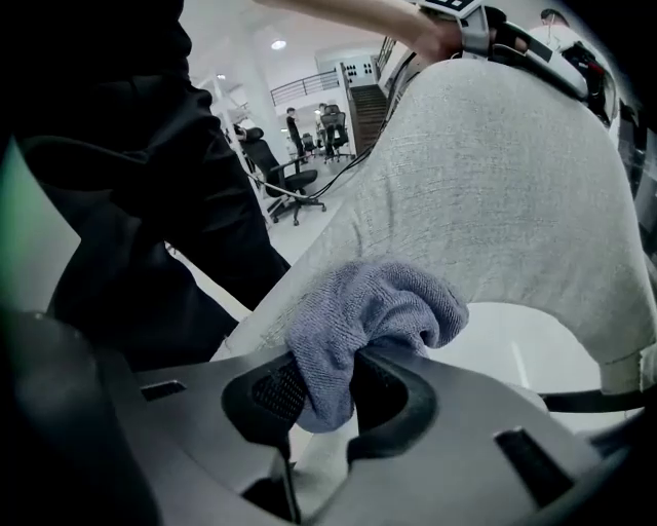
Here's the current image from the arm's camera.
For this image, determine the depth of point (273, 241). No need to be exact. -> Roughly 1.7m.
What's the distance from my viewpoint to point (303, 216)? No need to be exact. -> It's 2.0m away.
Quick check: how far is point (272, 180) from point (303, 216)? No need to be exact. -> 0.6m or so.
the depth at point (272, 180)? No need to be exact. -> The depth is 1.5m.
